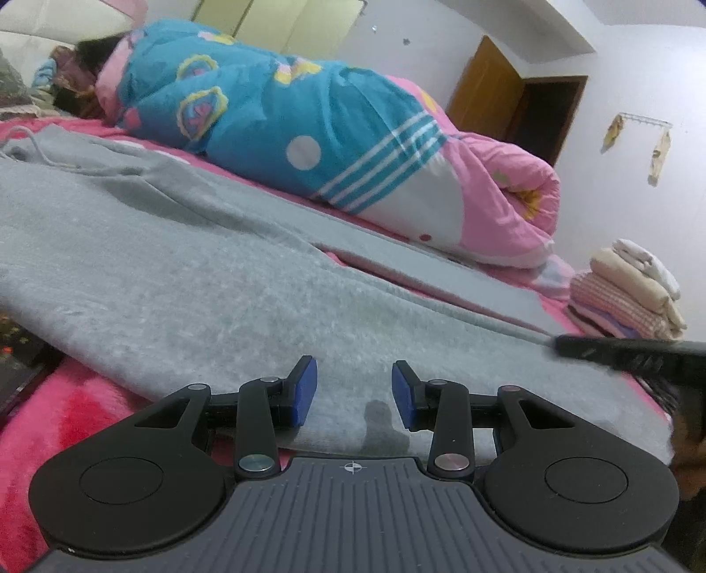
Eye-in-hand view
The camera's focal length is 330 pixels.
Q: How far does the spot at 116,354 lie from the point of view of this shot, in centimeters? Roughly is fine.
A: 10 centimeters.
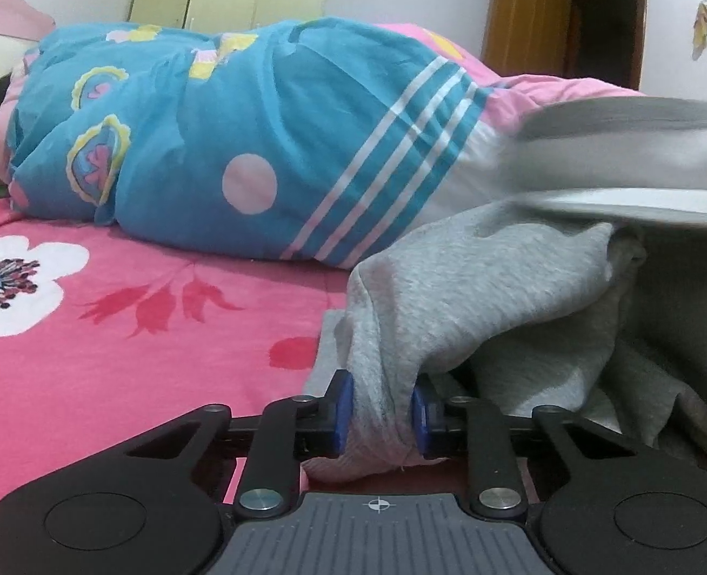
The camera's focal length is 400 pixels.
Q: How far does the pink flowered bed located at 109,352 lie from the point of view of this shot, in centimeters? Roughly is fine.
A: 24 centimeters.
